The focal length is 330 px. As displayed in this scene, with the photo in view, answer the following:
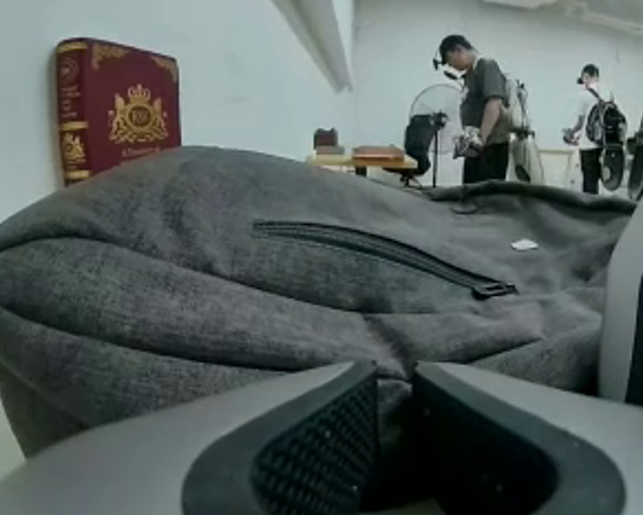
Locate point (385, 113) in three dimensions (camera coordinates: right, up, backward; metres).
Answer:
(0.780, 1.842, -3.964)

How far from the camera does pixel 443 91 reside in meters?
3.45

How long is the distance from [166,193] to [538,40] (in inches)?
205.48

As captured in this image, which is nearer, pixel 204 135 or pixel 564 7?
pixel 204 135

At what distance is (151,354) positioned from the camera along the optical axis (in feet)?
0.31

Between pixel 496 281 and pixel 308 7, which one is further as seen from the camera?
pixel 308 7

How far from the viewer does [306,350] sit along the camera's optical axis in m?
0.11

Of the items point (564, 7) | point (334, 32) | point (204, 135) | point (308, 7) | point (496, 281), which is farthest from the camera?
point (564, 7)

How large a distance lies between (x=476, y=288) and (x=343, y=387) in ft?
0.41

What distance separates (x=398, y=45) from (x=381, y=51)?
254 mm

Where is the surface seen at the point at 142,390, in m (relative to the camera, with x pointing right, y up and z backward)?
(-0.050, -0.037, -0.089)

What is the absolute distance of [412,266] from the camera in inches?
6.79

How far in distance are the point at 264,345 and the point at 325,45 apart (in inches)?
94.26

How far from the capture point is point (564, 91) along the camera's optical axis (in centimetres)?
342.3

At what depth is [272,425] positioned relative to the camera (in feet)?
0.26

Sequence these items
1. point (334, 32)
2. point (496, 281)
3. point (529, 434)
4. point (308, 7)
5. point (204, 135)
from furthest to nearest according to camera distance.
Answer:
point (334, 32) → point (308, 7) → point (204, 135) → point (496, 281) → point (529, 434)

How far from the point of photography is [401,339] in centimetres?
12.5

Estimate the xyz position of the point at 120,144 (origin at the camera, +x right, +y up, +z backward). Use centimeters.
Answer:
(-22.6, 11.5, -34.2)

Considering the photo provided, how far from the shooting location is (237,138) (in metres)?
0.83

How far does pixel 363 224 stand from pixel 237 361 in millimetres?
115

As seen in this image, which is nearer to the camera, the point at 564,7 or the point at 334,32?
the point at 334,32

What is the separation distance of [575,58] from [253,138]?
4962 mm

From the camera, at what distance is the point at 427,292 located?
0.540ft
